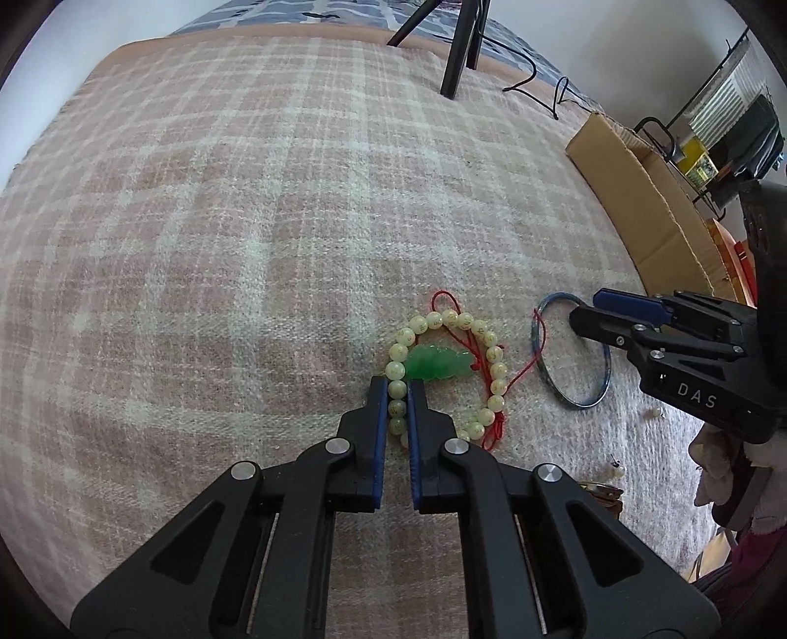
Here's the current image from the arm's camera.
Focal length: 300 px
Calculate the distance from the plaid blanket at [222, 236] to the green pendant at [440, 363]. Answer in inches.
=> roughly 4.5 inches
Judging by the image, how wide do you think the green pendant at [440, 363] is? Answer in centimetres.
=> roughly 1.4 centimetres
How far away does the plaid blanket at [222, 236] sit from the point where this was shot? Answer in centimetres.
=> roughly 12.3 centimetres
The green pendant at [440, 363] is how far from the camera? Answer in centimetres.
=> roughly 12.1 centimetres
